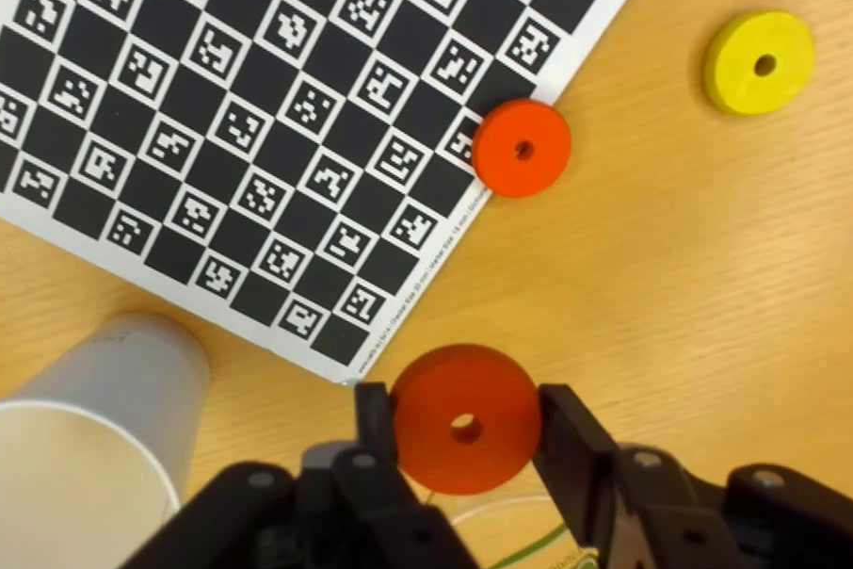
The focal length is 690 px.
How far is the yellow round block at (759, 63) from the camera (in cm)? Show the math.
Actual span ≈ 3.8 cm
Edges: (705, 63), (813, 63)
Apparent span = 813 - 705 = 108 px
Depth = focal length * actual span / apparent span = 690 * 3.8 / 108 = 24.3 cm
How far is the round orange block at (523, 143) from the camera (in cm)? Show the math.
Actual span ≈ 3.5 cm
Edges: (499, 193), (543, 105)
Apparent span = sqrt((543 - 499)^2 + (193 - 105)^2) = 98 px
Depth = focal length * actual span / apparent span = 690 * 3.5 / 98 = 24.6 cm
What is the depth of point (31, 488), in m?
0.269
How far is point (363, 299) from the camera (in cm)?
29.8
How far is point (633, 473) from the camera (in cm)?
12.2
